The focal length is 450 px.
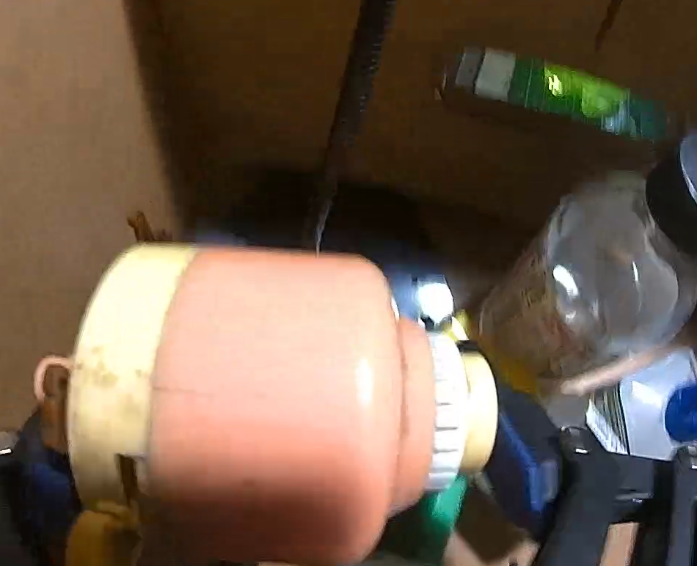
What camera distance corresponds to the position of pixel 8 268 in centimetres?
9.8

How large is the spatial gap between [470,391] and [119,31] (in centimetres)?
14.3

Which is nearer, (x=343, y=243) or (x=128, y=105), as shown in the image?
(x=128, y=105)

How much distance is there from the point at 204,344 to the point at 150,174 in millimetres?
120

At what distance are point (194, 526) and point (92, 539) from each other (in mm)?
20

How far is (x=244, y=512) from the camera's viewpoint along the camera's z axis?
0.209 ft

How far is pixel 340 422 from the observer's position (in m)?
0.065

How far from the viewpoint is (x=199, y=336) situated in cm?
6.7

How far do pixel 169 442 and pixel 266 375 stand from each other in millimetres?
18

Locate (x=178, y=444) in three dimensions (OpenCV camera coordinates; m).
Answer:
(-0.024, 0.025, 0.061)

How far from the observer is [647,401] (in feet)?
0.615

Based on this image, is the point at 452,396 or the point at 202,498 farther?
the point at 452,396

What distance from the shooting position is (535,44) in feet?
0.364

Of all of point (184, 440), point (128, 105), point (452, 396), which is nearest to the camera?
point (184, 440)

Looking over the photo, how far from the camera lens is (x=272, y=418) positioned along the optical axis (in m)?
0.063

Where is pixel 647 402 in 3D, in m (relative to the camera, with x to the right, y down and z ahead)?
(0.152, 0.064, 0.188)

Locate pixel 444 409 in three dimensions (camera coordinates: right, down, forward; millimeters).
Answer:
(18, 24, 82)

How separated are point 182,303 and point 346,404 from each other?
1.21 inches

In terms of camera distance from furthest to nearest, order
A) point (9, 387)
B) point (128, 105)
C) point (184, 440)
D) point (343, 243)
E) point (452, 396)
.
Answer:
point (343, 243) > point (128, 105) > point (9, 387) > point (452, 396) > point (184, 440)

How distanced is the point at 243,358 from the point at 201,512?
0.089 ft

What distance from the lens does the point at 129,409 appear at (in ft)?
0.208

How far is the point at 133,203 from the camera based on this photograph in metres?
0.155
